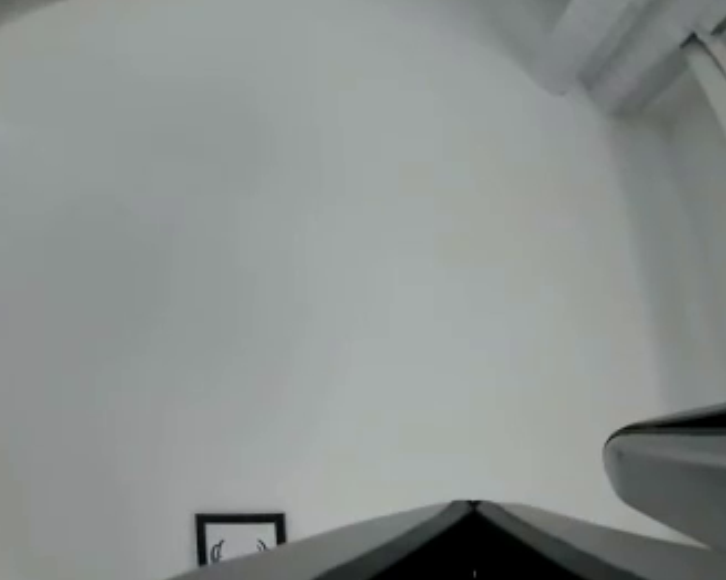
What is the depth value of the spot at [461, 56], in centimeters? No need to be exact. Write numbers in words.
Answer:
eighty-five centimetres
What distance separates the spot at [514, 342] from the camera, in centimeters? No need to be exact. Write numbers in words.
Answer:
sixty centimetres
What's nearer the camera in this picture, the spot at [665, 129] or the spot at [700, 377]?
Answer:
the spot at [700, 377]
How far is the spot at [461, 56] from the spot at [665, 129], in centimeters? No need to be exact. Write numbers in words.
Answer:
seventy-eight centimetres
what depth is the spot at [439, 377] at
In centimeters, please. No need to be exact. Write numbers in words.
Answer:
fifty-eight centimetres
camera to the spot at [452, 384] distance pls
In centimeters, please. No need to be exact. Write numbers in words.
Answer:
fifty-seven centimetres
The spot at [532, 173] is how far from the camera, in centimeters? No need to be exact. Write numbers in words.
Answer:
seventy-two centimetres
